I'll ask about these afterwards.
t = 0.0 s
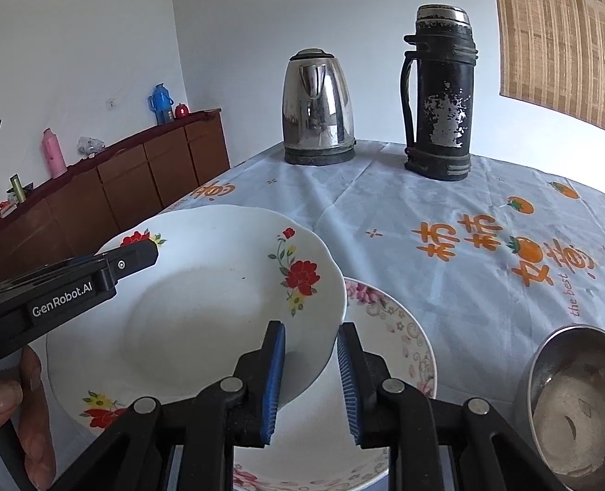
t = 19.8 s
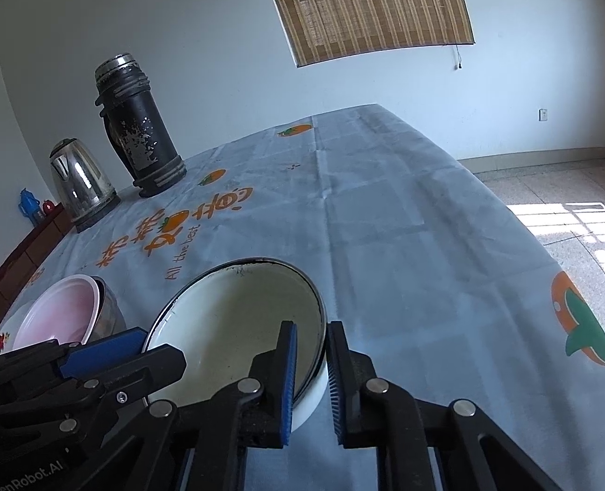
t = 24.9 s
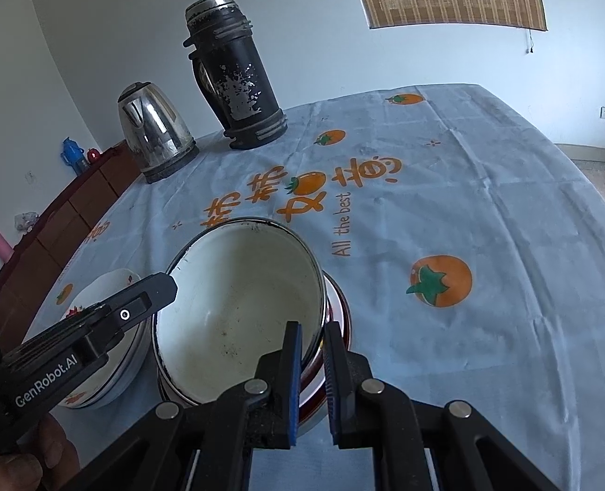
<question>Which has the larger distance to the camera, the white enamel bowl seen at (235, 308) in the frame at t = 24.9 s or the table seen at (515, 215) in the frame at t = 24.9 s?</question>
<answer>the table</answer>
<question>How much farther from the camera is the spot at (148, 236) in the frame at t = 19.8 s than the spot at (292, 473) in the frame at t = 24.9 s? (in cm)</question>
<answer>24.6 centimeters</answer>
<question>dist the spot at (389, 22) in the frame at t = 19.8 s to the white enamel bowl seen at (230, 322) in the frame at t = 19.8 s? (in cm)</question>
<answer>187.2 centimeters</answer>
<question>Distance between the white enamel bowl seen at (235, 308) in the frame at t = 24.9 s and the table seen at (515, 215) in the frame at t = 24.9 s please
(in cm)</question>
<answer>27.1 centimeters</answer>
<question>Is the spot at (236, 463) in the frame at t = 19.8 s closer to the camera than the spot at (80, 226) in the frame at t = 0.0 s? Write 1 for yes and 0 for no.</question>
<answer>1</answer>
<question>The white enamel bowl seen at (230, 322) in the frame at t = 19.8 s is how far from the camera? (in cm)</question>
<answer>16.9 centimeters</answer>
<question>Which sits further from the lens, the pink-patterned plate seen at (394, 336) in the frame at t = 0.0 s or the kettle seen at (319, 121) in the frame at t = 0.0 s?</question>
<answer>the kettle</answer>
